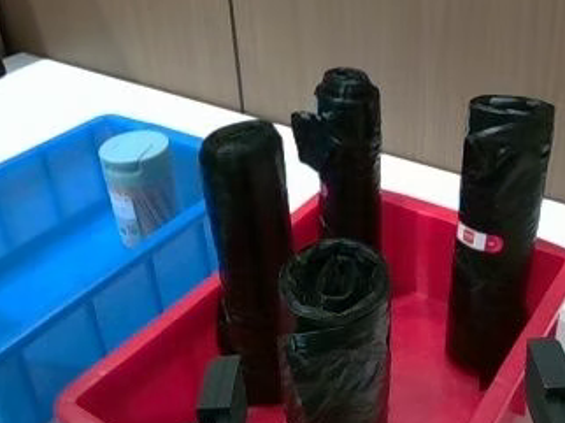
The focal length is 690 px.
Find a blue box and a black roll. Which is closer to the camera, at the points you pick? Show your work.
Blue box: at (4, 283), depth ≈ 48.6 cm
Black roll: at (334, 351), depth ≈ 22.7 cm
Depths: 22.7 < 48.6
Closer: black roll
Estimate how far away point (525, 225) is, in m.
0.374
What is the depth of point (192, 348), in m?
0.375
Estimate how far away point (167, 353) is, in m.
0.358
